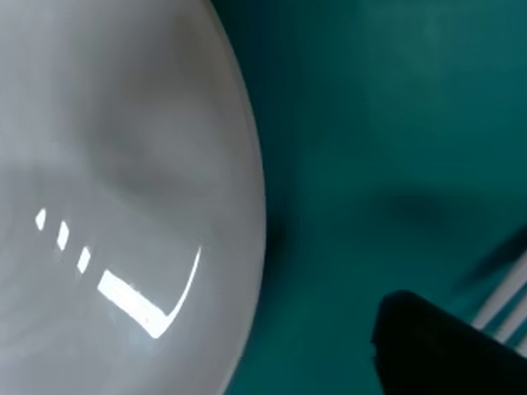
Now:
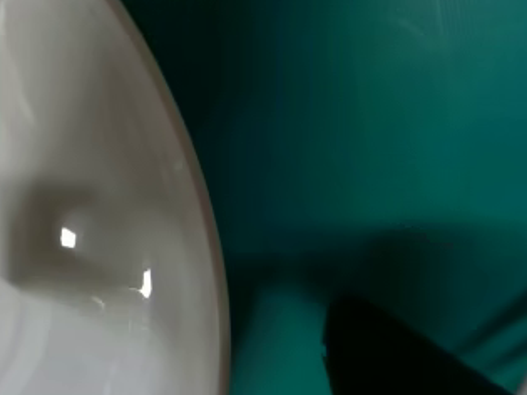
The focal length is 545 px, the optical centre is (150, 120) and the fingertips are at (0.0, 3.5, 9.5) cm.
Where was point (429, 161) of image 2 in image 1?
[417, 151]
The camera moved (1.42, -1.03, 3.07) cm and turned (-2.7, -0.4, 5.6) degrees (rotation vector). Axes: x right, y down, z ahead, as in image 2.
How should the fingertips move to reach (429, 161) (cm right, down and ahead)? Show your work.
Same point in image 1: (417, 151)
Lens distortion: small
Without the rotation = (417, 151) rotated by (2.7, 0.4, -5.6) degrees = (422, 99)
Parallax in y = 99 - 161 = -62 px
Pixels from centre = 99 - 120 = -21 px
Depth = (focal length * move down - pixels from centre * move ahead) / parallax = (545 * (-1.03) - (-21) * 3.07) / (-62) = (-561.35 - (-64.47)) / (-62) = -496.88 / (-62) = 8.0 cm
Right of the camera = (x - centre x) * depth / focal length = (429 - 150) * 8.0 / 545 = 4.1 cm
Down from the camera = (y - centre y) * depth / focal length = (161 - 120) * 8.0 / 545 = 0.6 cm
Offset = (right, down, depth) - fingertips = (4.1, 0.6, 8.0) - (0.0, 3.5, 9.5) = (4.1, -2.9, -1.5) cm
Would the fingertips close on that exact spot? no
